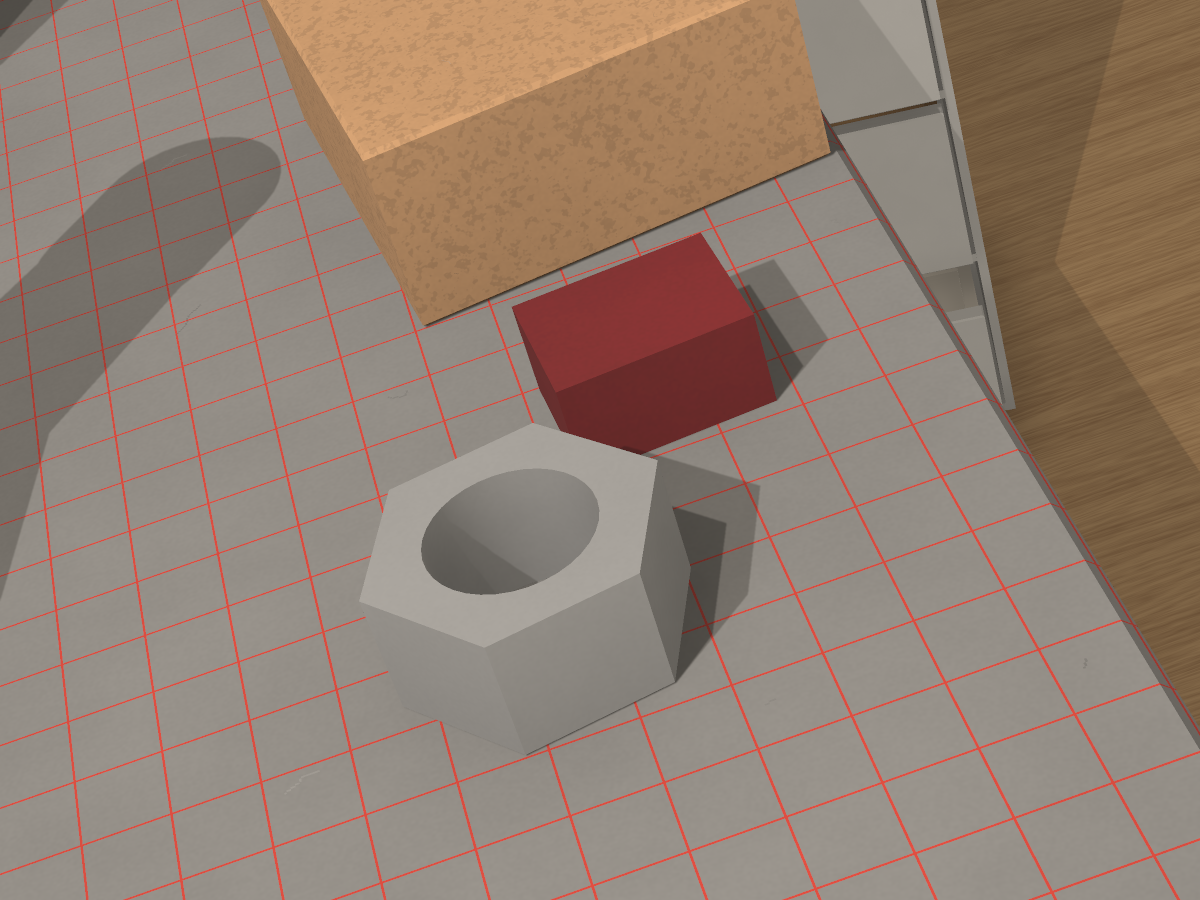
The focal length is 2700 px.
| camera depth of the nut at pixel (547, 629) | 35 centimeters |
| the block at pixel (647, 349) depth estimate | 39 centimeters |
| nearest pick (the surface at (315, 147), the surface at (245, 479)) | the surface at (245, 479) |
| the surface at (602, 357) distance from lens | 39 centimeters |
